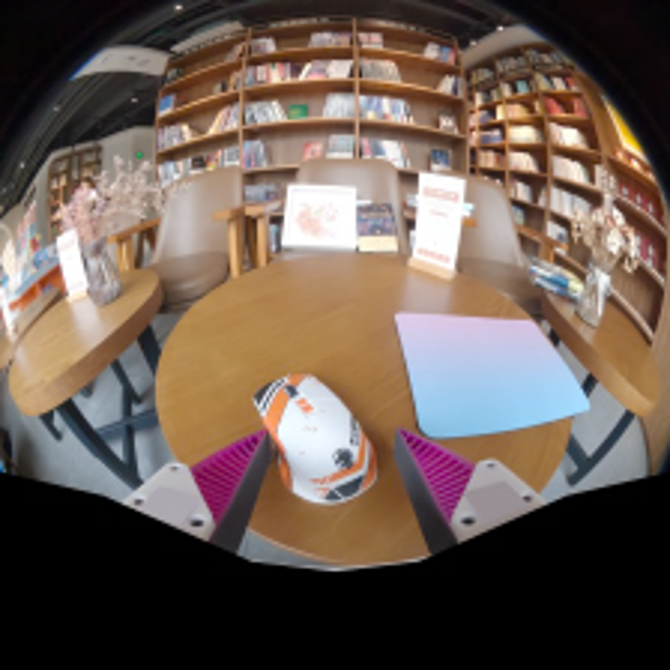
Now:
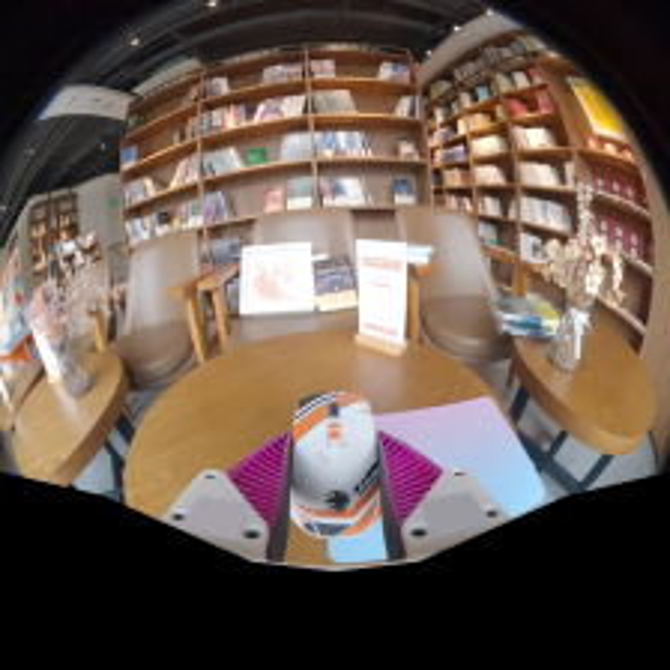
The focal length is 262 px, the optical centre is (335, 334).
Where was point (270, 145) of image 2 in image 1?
[313, 102]
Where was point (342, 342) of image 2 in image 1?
[393, 264]
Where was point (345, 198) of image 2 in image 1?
[385, 158]
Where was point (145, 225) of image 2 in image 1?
[178, 169]
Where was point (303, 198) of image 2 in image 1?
[343, 154]
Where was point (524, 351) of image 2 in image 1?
[555, 302]
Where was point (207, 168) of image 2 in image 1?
[249, 118]
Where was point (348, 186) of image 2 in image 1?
[388, 149]
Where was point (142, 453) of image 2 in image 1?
[185, 338]
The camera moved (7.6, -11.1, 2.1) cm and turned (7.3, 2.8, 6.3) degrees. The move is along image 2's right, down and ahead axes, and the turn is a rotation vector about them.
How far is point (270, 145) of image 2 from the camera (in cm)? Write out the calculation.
In image 1: (313, 102)
Lens distortion: too large to triangulate
Depth by eye ≈ 164.6 cm
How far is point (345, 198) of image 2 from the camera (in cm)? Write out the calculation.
In image 1: (385, 158)
Lens distortion: too large to triangulate
Depth by eye ≈ 170.4 cm
